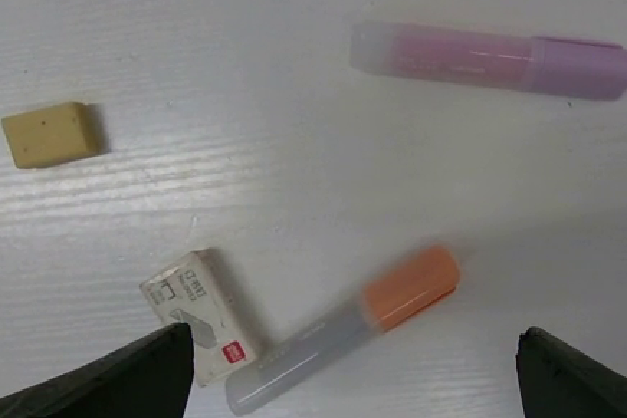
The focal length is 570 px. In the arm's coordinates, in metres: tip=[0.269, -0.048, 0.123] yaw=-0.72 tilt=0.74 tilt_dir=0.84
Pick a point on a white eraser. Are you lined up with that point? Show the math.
White eraser: at (187, 293)
Going straight down, the gripper lands at: (363, 276)
Gap right in the picture: about -0.075 m
Gap up in the picture: about -0.005 m
Picture right, in the arm's axes = (cos(yaw), sin(yaw)) = (cos(-0.72), sin(-0.72)) = (0.752, -0.659)
Picture up, in the arm's axes = (-sin(yaw), cos(yaw)) = (0.659, 0.752)
Move = gap right * picture right + gap up * picture up = -0.075 * (0.752, -0.659) + (-0.005) * (0.659, 0.752) = (-0.060, 0.046) m
Target = tip + move = (0.269, -0.048) + (-0.060, 0.046) = (0.209, -0.002) m
Distance to move = sqrt((-0.060)^2 + 0.046^2) = 0.076 m
Lined up (within 0.02 m)? 0.076 >= 0.02, so no
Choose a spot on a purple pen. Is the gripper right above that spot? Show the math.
Purple pen: at (581, 69)
Going straight down, the gripper lands at: (363, 276)
Gap right in the picture: about 0.092 m
Gap up in the picture: about 0.090 m
Picture right, in the arm's axes = (cos(yaw), sin(yaw)) = (cos(-0.72), sin(-0.72)) = (0.752, -0.659)
Picture up, in the arm's axes = (-sin(yaw), cos(yaw)) = (0.659, 0.752)
Move = gap right * picture right + gap up * picture up = 0.092 * (0.752, -0.659) + 0.090 * (0.659, 0.752) = (0.128, 0.007) m
Target = tip + move = (0.269, -0.048) + (0.128, 0.007) = (0.397, -0.041) m
Distance to move = sqrt(0.128^2 + 0.007^2) = 0.128 m
Lined up (within 0.02 m)? 0.128 >= 0.02, so no
